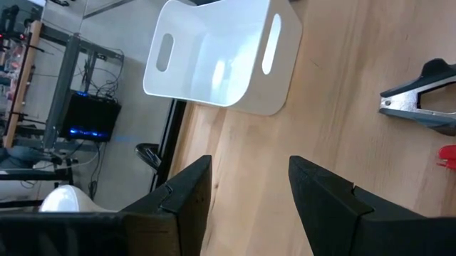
How far is the white bin at x=219, y=55 from the end of the gripper fingers? Measure in inches. 11.0 inches
